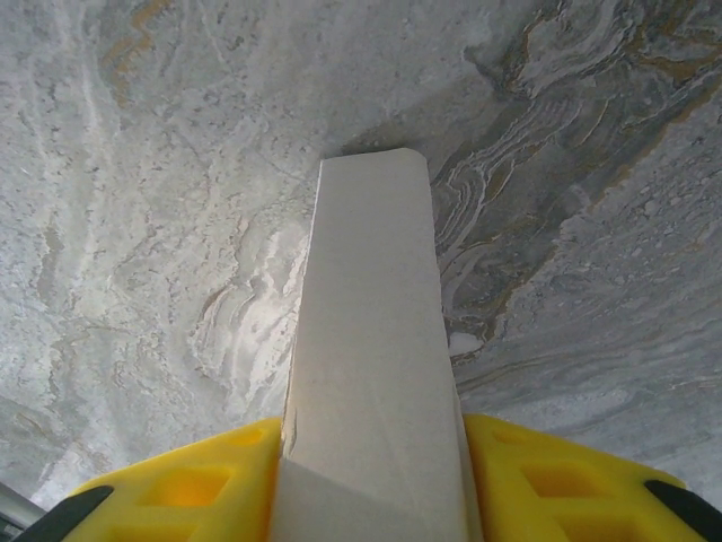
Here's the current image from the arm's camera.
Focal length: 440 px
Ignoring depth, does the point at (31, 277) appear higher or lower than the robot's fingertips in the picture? higher
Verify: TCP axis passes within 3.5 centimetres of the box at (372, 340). yes
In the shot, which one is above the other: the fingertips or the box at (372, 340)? the box at (372, 340)
